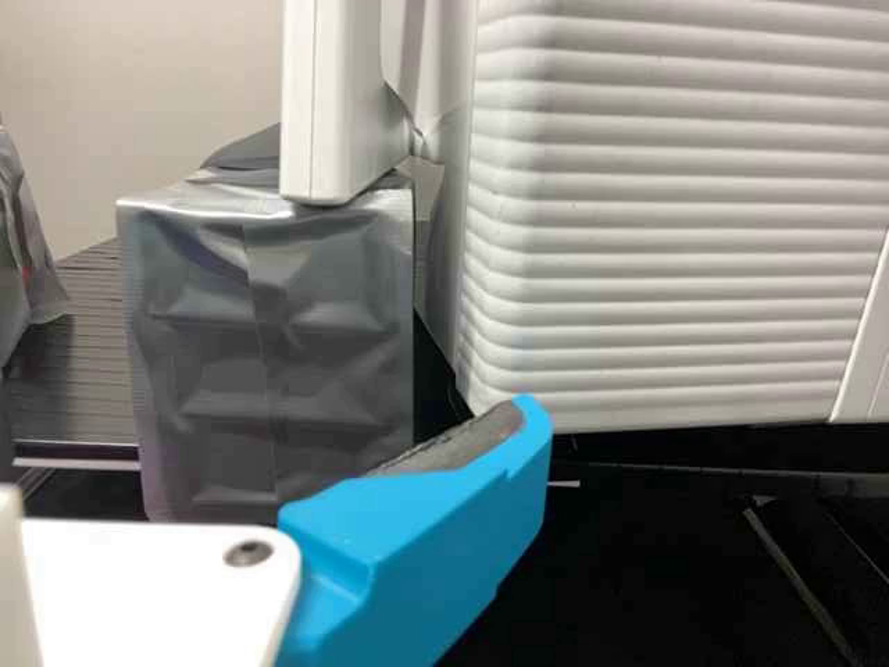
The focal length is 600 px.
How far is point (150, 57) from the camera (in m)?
0.83
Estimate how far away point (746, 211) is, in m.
0.18
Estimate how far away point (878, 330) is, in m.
0.20
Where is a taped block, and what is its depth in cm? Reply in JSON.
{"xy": [266, 361], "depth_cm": 21.1}
